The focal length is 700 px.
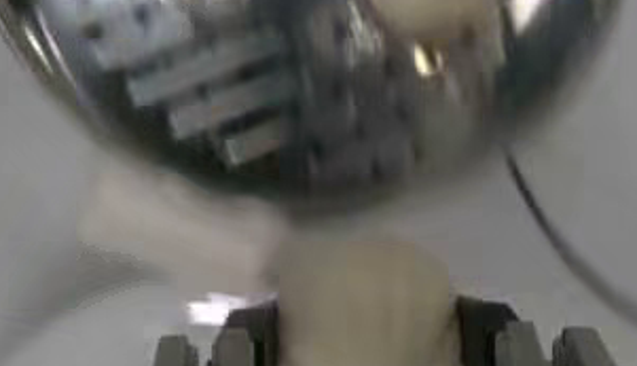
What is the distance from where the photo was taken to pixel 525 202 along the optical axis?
1.734ft

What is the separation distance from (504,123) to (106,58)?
191 millimetres

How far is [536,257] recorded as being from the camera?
0.525 m

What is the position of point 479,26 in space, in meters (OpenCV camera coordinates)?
(0.082, -0.079, 0.349)

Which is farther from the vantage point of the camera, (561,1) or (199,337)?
(199,337)

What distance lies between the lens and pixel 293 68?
1.160 ft

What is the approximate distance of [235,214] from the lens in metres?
0.298

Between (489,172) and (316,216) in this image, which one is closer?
(316,216)

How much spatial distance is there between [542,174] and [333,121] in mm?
247

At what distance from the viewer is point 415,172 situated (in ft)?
1.057

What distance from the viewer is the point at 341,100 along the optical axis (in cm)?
35.2

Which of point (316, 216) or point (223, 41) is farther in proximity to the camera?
point (223, 41)

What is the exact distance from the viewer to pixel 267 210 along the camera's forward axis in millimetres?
297

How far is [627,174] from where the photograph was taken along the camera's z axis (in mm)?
537

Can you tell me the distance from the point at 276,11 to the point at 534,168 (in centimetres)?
26.8

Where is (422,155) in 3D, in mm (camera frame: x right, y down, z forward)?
(49, -13, 329)

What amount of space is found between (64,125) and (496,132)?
32.4cm

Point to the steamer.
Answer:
(240, 85)
